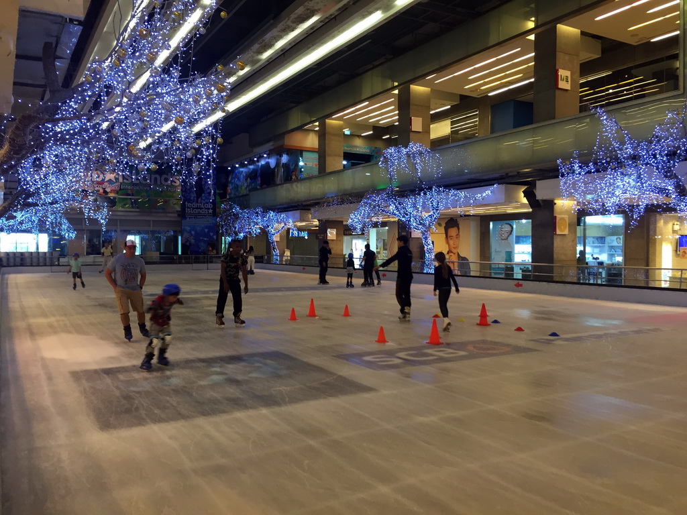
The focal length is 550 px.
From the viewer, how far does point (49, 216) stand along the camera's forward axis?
35719 mm

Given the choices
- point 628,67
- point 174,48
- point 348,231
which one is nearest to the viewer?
point 174,48

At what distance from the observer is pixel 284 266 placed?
37219mm

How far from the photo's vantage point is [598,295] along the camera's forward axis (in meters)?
17.5

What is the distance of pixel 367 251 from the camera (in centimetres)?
2259

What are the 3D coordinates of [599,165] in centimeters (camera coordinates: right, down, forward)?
(797, -285, 1697)

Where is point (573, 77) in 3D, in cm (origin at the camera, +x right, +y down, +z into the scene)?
(830, -649, 1964)

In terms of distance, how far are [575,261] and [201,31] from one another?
17029 mm

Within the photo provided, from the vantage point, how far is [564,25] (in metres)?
19.2

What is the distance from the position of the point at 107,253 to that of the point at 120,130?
58.8ft

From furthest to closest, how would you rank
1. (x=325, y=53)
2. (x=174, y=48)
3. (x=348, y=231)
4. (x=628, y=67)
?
(x=348, y=231) > (x=628, y=67) > (x=325, y=53) > (x=174, y=48)

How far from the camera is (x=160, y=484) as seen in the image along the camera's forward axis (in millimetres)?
3822

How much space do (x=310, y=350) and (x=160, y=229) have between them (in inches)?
1564

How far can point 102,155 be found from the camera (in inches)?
461

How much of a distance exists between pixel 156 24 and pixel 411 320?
26.0ft

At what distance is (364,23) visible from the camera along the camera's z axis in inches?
543

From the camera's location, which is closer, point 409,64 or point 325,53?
point 325,53

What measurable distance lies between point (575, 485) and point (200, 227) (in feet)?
138

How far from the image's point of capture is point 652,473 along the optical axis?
405 centimetres

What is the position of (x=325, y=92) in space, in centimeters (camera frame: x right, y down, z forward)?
(-110, -983, 3241)

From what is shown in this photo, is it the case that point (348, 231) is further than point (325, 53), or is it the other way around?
point (348, 231)

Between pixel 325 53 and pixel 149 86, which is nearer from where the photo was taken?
pixel 149 86

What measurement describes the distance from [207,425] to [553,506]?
3087mm
